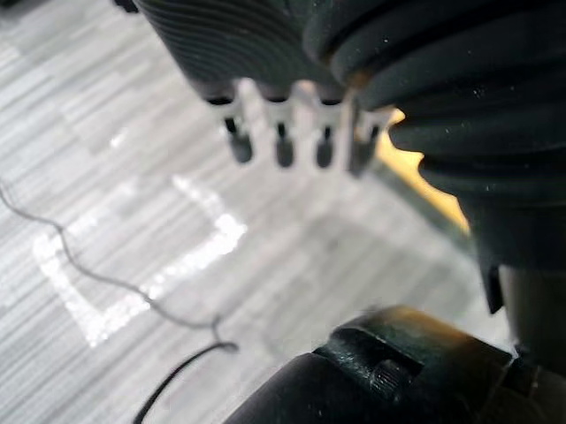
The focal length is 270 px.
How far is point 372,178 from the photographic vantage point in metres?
0.67

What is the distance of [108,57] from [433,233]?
1095 mm

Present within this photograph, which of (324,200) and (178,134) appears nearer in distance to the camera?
(324,200)

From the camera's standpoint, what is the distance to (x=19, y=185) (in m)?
0.74

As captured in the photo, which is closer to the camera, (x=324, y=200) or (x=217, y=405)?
(x=217, y=405)

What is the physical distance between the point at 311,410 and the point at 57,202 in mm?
914

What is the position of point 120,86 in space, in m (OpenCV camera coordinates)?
(-0.524, -0.411, 0.825)

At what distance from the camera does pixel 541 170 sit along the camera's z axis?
2.69 inches

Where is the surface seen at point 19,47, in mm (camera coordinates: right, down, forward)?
(-899, -572, 867)

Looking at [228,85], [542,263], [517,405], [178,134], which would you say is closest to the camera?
[517,405]

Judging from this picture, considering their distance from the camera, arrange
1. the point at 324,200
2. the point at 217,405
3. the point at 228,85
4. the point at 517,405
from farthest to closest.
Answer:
1. the point at 324,200
2. the point at 217,405
3. the point at 228,85
4. the point at 517,405

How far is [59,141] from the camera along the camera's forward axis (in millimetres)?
782

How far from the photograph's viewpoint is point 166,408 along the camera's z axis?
53.4 centimetres

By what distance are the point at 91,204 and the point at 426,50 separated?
33.85 inches

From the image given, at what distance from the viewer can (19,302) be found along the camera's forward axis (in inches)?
24.90

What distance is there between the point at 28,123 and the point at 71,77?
0.19 meters

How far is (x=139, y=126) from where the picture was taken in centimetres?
77.6

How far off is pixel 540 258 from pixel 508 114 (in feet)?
0.16

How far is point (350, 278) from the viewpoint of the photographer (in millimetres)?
590

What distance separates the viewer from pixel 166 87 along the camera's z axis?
0.82 metres

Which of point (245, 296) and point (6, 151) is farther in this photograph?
point (6, 151)

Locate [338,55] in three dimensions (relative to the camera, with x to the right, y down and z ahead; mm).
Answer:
(11, -39, 64)

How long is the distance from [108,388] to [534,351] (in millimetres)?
729
